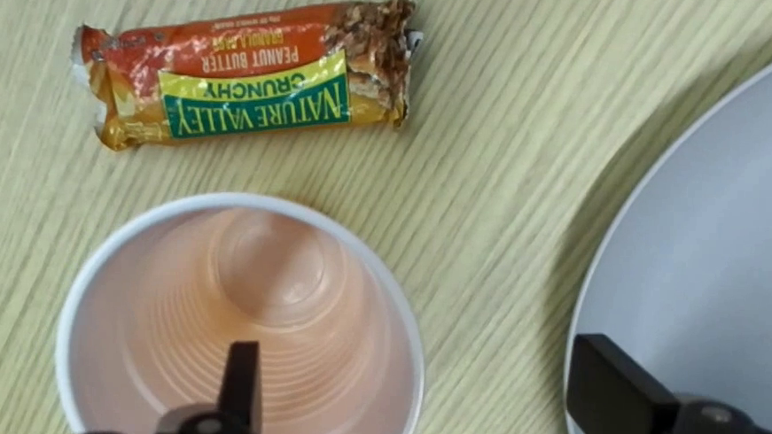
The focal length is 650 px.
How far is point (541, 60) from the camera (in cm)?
24.7
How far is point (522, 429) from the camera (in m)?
0.290
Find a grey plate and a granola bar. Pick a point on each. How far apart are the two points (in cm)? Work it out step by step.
Grey plate: pixel (725, 277), depth ≈ 26.2 cm
Granola bar: pixel (255, 73), depth ≈ 23.2 cm
Difference in the image plane ≈ 20.1 cm
Depth difference = 26.2 - 23.2 = 3.0 cm
Total distance = √(difference in the image plane² + depth difference²) = √(20.1² + 3.0²) = 20.3 cm
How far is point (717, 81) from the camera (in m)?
0.245
